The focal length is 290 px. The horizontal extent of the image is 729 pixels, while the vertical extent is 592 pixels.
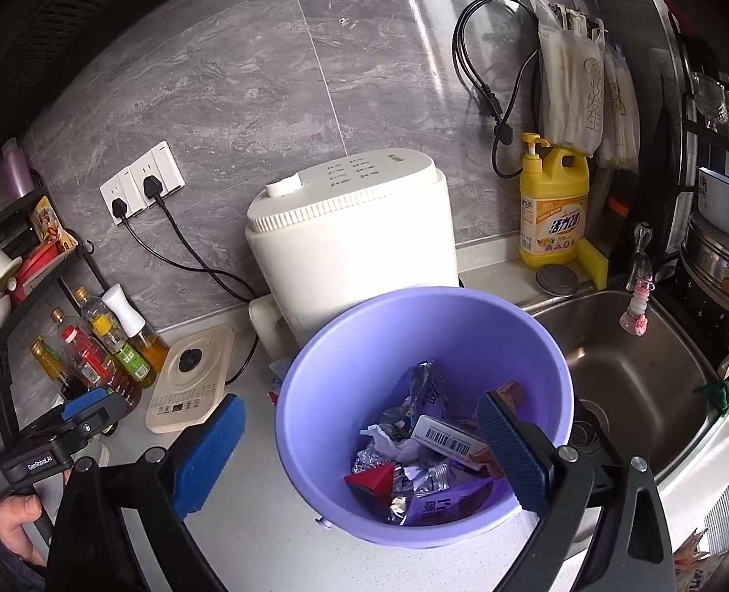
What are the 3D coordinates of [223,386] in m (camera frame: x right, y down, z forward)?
(-0.227, 0.143, 0.416)

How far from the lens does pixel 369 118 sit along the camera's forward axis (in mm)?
374

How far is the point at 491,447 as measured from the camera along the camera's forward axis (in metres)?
0.087

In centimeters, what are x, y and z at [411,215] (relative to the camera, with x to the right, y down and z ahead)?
(3.8, -6.5, 22.9)

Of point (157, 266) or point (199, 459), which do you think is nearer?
point (199, 459)

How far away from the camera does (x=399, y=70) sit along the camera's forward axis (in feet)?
1.090

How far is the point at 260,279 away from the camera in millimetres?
507

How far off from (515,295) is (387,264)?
11.92 inches

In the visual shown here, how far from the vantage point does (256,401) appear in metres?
0.400

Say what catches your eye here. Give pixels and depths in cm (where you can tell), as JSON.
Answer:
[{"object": "steel sink", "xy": [637, 374]}, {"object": "purple bucket", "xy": [422, 346], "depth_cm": 26.9}]

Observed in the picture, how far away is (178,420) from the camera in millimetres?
359

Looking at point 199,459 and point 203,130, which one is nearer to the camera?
point 199,459

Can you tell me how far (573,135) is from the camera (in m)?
0.321

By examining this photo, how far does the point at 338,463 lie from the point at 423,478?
0.084 metres

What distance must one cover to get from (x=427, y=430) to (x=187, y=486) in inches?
7.40

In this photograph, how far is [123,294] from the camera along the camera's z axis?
421 millimetres

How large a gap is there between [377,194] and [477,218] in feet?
1.096

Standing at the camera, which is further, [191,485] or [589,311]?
[589,311]
